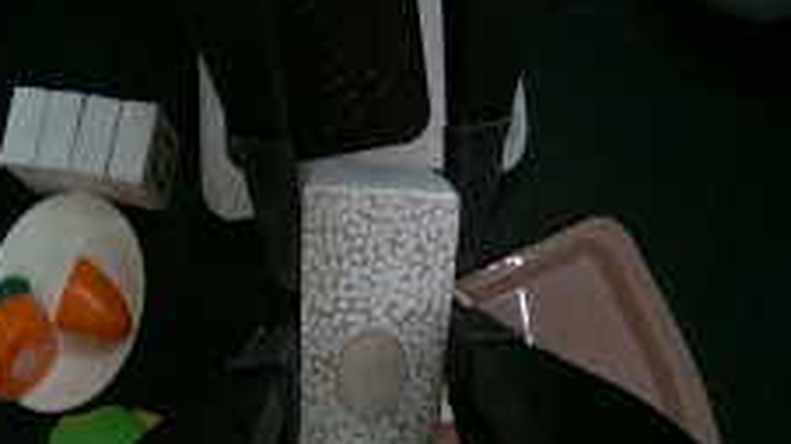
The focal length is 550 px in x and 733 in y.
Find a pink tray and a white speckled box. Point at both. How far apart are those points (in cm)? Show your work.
Pink tray: pixel (614, 340), depth: about 32.0 cm
White speckled box: pixel (376, 340), depth: about 12.7 cm
Difference across the image: about 15.1 cm
Depth difference = 32.0 - 12.7 = 19.3 cm
Straight-line distance = sqrt(difference across the image^2 + depth difference^2) = sqrt(15.1^2 + 19.3^2) = 24.5 cm
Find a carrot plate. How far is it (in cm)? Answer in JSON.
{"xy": [64, 291], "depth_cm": 32.6}
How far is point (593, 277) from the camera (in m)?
0.330
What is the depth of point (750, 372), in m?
0.312
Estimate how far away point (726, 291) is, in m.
0.323
